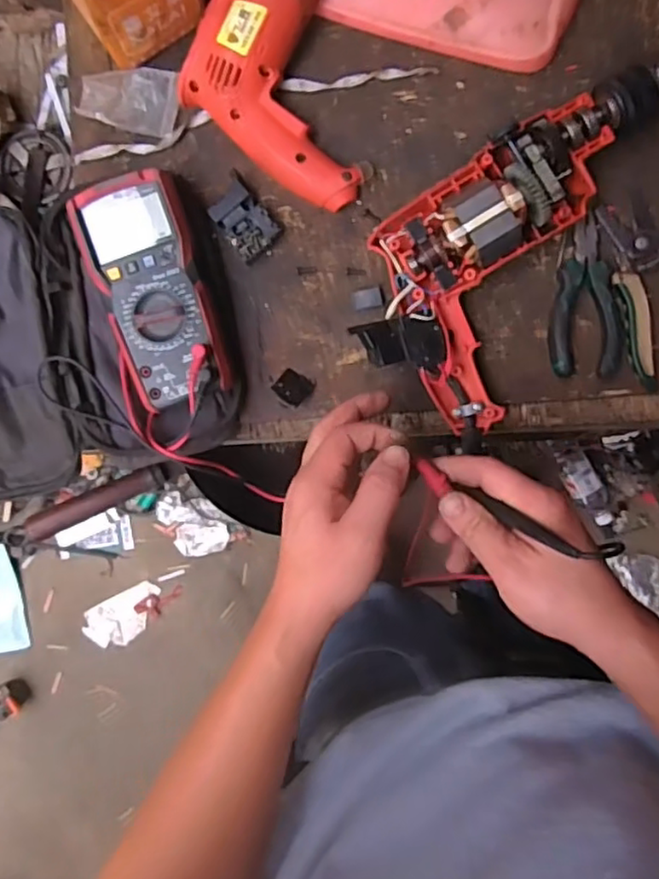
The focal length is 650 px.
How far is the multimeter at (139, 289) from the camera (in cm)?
53.1
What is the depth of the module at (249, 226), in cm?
55.0
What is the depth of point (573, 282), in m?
0.51
